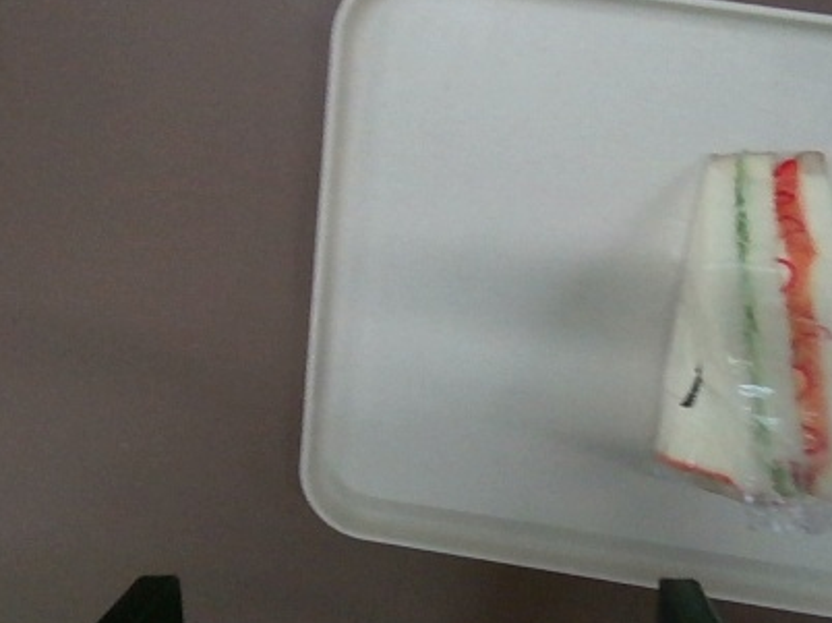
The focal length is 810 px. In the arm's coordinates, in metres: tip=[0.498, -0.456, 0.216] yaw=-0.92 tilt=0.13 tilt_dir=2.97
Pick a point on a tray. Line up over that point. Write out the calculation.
Tray: at (483, 239)
Where the gripper would land: (502, 325)
Gap right in the picture ~ -0.008 m
Gap up in the picture ~ 0.040 m
Picture right, in the arm's axes = (cos(yaw), sin(yaw)) = (cos(-0.92), sin(-0.92)) = (0.606, -0.796)
Picture up, in the arm's axes = (-sin(yaw), cos(yaw)) = (0.796, 0.606)
Move = gap right * picture right + gap up * picture up = -0.008 * (0.606, -0.796) + 0.040 * (0.796, 0.606) = (0.027, 0.031) m
New position = tip + move = (0.498, -0.456) + (0.027, 0.031) = (0.525, -0.425) m
Distance to move = sqrt(0.027**2 + 0.031**2) = 0.041 m
Already lined up (within 0.02 m)? 0.041 >= 0.02, so no
